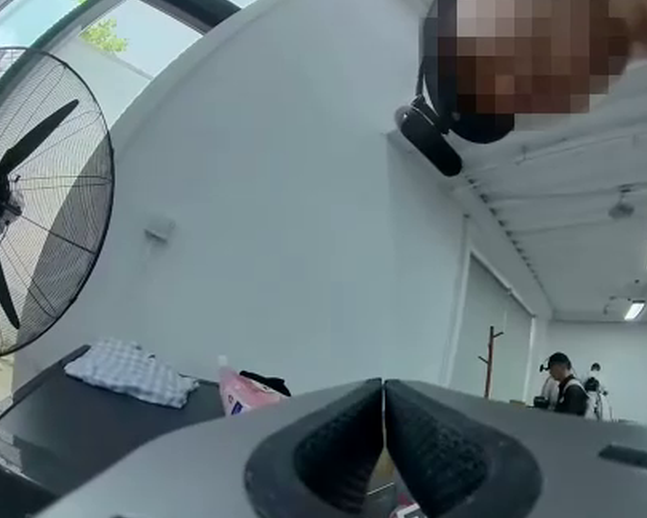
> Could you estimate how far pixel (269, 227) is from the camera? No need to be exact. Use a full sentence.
Measured from the camera, pixel (269, 227) is 129 cm away.
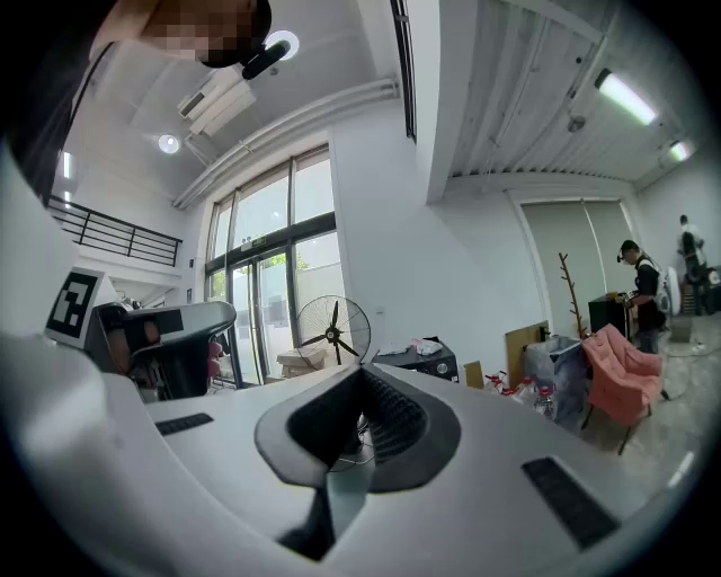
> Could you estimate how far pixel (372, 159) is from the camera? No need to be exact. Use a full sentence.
Measured from the camera, pixel (372, 159) is 266 cm away.
